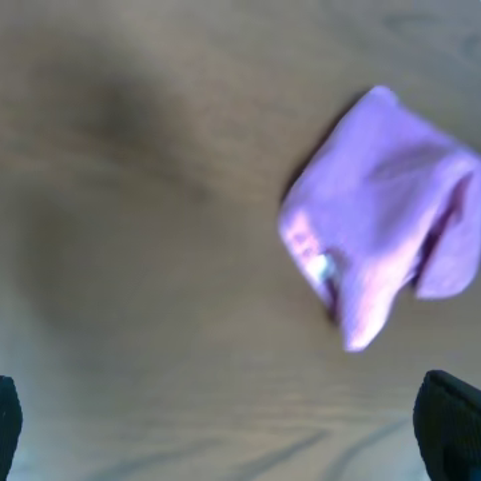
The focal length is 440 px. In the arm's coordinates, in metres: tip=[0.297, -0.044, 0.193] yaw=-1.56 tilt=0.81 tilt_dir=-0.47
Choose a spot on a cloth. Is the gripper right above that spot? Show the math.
Cloth: at (382, 213)
Spot straight below the gripper: (63, 362)
Gap right in the image ≈ 0.223 m
Gap up in the image ≈ 0.115 m
Image right, in the arm's axes = (cos(yaw), sin(yaw)) = (cos(-1.56), sin(-1.56)) = (0.011, -1.000)
Image up, in the arm's axes = (-sin(yaw), cos(yaw)) = (1.000, 0.011)
Move = gap right · image right + gap up · image up = 0.223 · (0.011, -1.000) + 0.115 · (1.000, 0.011) = (0.117, -0.222) m
Target = tip + move = (0.297, -0.044) + (0.117, -0.222) = (0.414, -0.266) m
Length of the move = √(0.117² + (-0.222)²) = 0.251 m
Lined up (within 0.02 m)? 0.251 ≥ 0.02, so no
